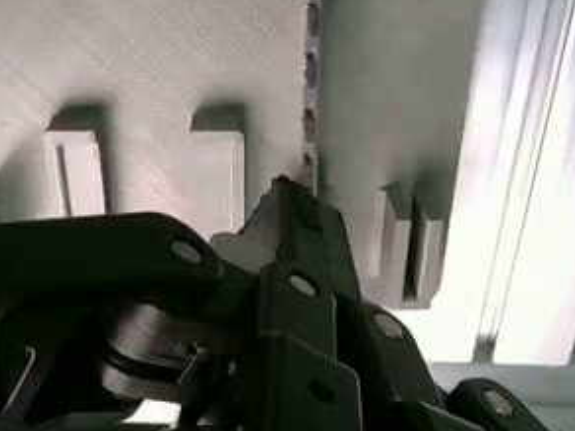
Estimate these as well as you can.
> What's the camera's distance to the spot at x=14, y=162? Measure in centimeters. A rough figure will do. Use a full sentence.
The distance between the lens and the spot at x=14, y=162 is 26 centimeters.
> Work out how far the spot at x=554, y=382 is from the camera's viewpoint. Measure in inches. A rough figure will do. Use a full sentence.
The z-distance from the camera to the spot at x=554, y=382 is 13 inches.
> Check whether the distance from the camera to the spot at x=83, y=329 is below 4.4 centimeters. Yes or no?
no
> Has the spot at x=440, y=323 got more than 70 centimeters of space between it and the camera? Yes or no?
no
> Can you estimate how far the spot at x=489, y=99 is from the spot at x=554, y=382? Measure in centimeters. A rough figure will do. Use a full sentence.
The spot at x=489, y=99 lies at a distance from the spot at x=554, y=382 of about 13 centimeters.
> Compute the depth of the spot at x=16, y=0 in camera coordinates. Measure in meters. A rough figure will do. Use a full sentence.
The spot at x=16, y=0 has a depth from the camera of 0.24 meters.
